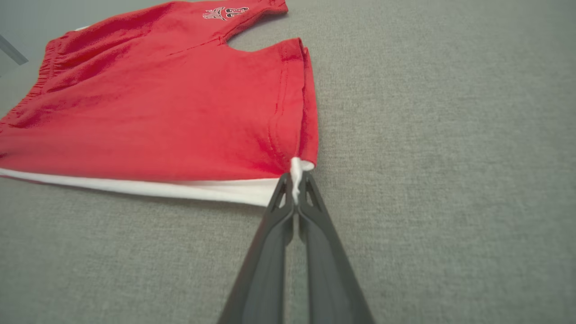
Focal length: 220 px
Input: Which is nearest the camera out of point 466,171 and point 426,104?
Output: point 466,171
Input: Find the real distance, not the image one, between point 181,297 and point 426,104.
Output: 184 millimetres
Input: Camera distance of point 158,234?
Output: 129 millimetres
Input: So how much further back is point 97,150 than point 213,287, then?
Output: 57 millimetres
